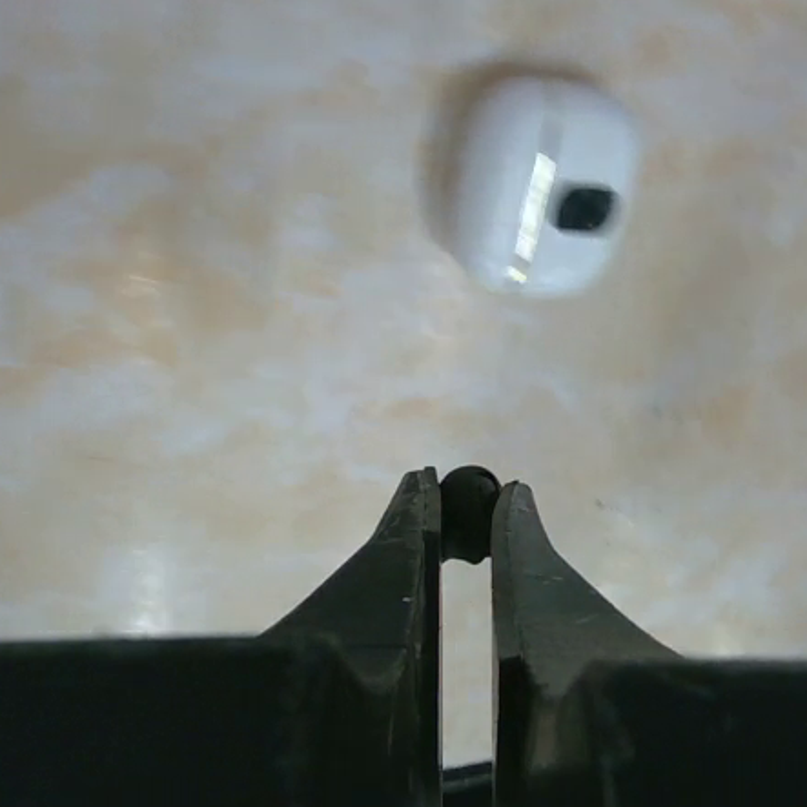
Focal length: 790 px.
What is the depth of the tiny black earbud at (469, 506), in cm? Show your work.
Physical size ≈ 1.8 cm
Edges: (469, 467), (469, 561)
Apparent size = 561 − 467 = 94 px
Depth = focal length × physical size ÷ apparent size = 790 × 1.8 ÷ 94 = 15.1 cm
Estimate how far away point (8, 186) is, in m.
0.169
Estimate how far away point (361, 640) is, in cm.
7.7
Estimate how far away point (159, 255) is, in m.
0.188
